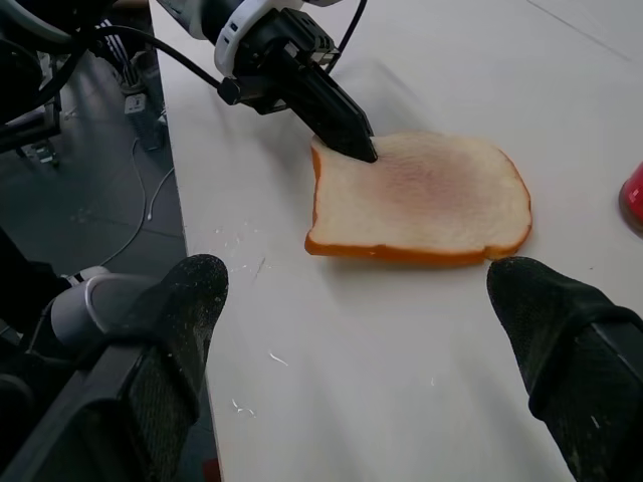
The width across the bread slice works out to 138 millimeters.
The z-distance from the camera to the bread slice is 258 millimeters.
